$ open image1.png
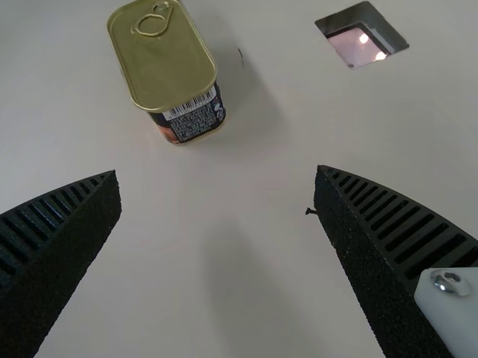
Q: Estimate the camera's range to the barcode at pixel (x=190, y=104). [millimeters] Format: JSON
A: {"answer_mm": 188}
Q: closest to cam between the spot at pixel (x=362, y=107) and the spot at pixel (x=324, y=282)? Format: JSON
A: {"answer": "spot at pixel (x=324, y=282)"}
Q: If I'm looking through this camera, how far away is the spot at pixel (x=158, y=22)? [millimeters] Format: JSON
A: {"answer_mm": 211}
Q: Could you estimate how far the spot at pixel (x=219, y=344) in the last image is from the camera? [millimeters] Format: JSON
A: {"answer_mm": 172}
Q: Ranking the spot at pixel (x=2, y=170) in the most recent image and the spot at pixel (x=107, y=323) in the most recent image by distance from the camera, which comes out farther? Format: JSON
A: {"answer": "spot at pixel (x=2, y=170) in the most recent image"}
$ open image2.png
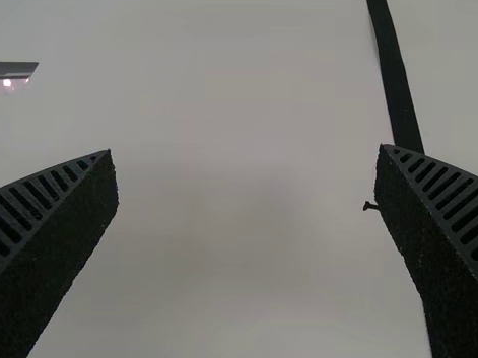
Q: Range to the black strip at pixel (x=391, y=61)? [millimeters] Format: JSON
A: {"answer_mm": 398}
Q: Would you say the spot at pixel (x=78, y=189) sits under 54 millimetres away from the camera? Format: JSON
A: {"answer": false}
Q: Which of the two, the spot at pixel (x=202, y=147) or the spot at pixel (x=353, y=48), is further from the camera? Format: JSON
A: {"answer": "spot at pixel (x=353, y=48)"}
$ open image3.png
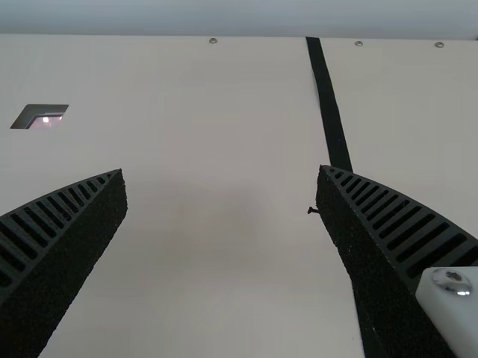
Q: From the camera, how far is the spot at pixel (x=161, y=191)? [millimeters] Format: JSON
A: {"answer_mm": 327}
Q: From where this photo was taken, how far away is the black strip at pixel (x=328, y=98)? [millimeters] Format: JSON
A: {"answer_mm": 422}
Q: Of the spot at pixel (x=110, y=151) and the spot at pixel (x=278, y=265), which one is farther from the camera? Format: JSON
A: {"answer": "spot at pixel (x=110, y=151)"}
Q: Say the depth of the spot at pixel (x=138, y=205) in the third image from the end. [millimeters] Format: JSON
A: {"answer_mm": 211}
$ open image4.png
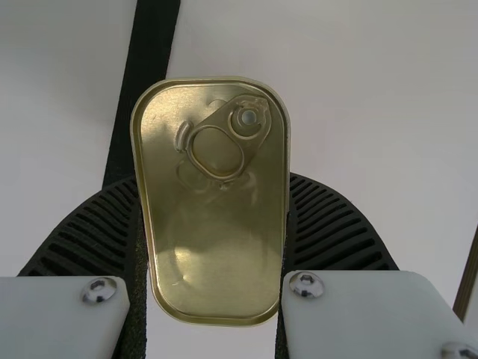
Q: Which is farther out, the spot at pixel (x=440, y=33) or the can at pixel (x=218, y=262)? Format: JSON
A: {"answer": "spot at pixel (x=440, y=33)"}
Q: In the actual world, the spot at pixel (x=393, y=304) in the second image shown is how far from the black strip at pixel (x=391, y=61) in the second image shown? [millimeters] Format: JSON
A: {"answer_mm": 254}
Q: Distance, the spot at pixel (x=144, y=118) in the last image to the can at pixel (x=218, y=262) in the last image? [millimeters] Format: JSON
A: {"answer_mm": 55}
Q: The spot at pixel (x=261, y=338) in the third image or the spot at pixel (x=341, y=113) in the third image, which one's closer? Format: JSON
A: {"answer": "spot at pixel (x=261, y=338) in the third image"}
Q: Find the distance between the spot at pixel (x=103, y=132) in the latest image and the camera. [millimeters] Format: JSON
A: {"answer_mm": 182}
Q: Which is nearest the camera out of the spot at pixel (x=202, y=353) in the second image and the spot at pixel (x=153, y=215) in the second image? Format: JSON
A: {"answer": "spot at pixel (x=202, y=353) in the second image"}
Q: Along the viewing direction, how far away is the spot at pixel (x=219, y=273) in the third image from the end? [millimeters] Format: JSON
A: {"answer_mm": 285}
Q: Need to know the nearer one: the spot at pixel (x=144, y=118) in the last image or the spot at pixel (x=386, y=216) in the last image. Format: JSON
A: {"answer": "spot at pixel (x=144, y=118) in the last image"}
